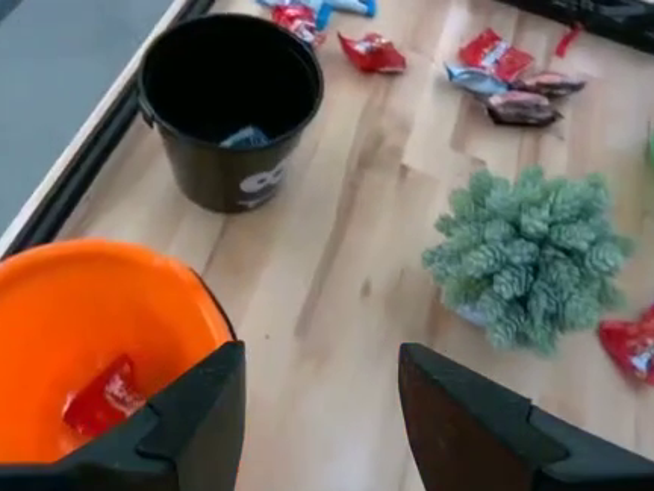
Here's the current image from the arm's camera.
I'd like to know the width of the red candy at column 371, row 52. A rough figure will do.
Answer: 6 centimeters
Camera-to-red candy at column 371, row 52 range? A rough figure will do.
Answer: 55 centimeters
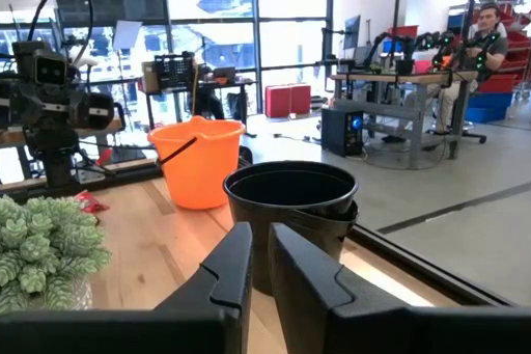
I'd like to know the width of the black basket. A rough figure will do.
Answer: 35 centimeters
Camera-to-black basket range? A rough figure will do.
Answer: 340 centimeters
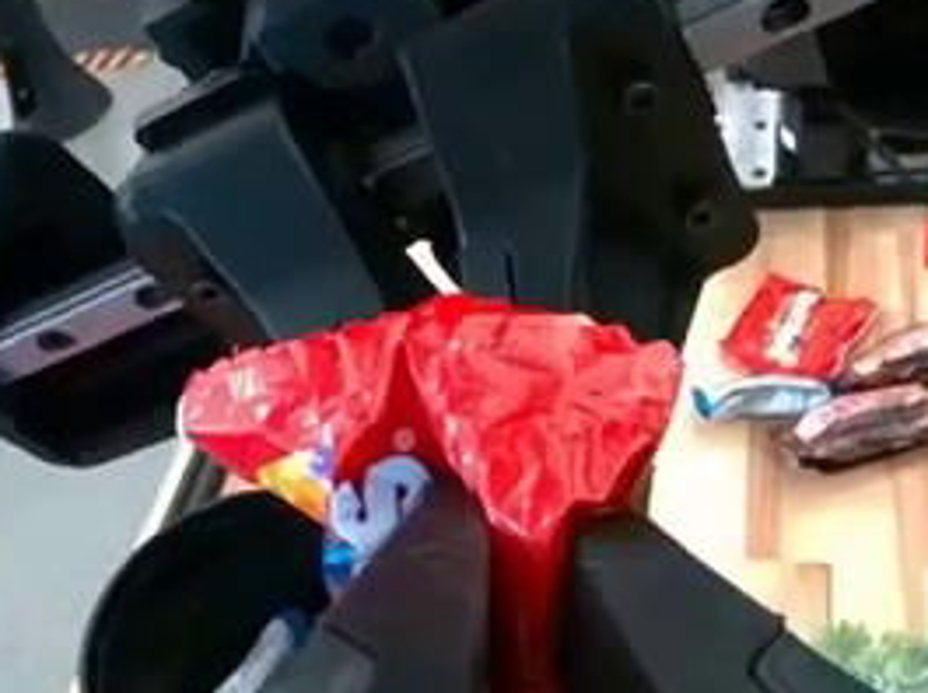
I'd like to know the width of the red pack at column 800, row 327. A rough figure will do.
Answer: 7 centimeters
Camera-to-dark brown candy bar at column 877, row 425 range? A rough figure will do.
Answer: 61 centimeters
